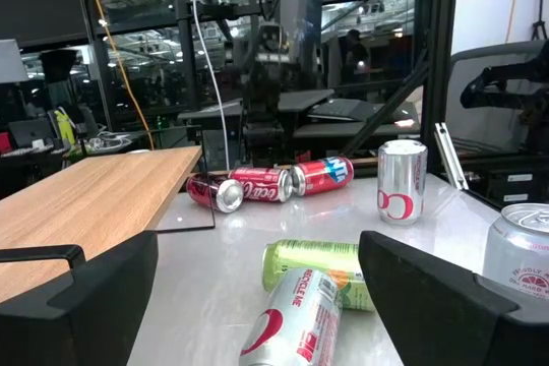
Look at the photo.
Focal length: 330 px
Prompt: Rotating the image by a full turn, which half holds the silver can near (515,260), right or left?
Response: right

Prompt: Suppose the image is cut down the middle and the two halves trade places. Would the silver can near (515,260) then sit in the right-hand half?
Response: no

Prompt: In a nearest-first ordering of the canned beverage near (403,153) and the silver can near (515,260) by distance from the camera, would placing the silver can near (515,260) second be wrong or correct?
Response: wrong

Prompt: With one ping from a sonar on the camera, would it pick up the echo off the canned beverage near (403,153) before the one off the silver can near (515,260)?
Response: no

Prompt: Is the canned beverage near (403,153) closer to the left or right edge of the photo?
Response: right

Prompt: In standard image coordinates, where y grows downward, which of the canned beverage near (403,153) or the silver can near (515,260) has the smaller y value?
Response: the canned beverage

